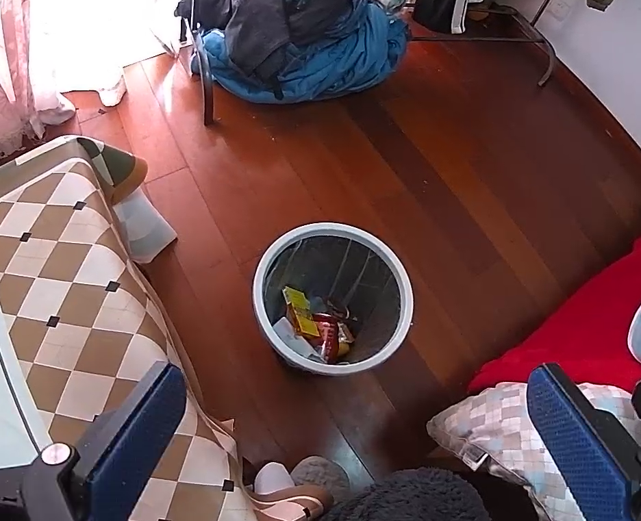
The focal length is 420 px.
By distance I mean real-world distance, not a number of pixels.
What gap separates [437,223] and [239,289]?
533 millimetres

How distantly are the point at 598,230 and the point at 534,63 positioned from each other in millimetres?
874

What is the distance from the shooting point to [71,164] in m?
0.472

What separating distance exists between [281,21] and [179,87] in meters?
0.392

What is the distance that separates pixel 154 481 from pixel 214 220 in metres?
0.698

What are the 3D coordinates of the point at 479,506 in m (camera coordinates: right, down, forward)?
(0.151, 0.246, 0.343)

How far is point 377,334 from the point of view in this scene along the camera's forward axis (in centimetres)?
72.7

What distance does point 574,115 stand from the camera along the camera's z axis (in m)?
1.445

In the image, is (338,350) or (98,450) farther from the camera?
(338,350)

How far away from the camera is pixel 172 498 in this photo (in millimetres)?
340

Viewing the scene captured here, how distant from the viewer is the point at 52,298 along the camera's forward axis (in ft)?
1.307

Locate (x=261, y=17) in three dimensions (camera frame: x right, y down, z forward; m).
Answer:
(-0.155, -0.594, 0.907)

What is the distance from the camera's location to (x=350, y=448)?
31.31 inches

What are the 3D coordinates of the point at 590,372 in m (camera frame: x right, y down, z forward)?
(0.372, 0.162, 0.485)

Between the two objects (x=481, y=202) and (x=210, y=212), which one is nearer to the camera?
(x=210, y=212)

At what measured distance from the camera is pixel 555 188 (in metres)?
1.219

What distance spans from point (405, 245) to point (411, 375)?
321 millimetres

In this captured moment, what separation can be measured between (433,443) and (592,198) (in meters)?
1.027

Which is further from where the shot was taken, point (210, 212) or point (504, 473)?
point (210, 212)

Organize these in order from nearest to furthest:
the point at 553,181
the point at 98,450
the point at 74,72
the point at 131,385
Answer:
1. the point at 98,450
2. the point at 131,385
3. the point at 74,72
4. the point at 553,181

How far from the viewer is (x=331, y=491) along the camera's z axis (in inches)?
27.32

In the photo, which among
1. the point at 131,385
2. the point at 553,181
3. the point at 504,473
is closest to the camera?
the point at 131,385

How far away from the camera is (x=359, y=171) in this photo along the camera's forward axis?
109.7cm
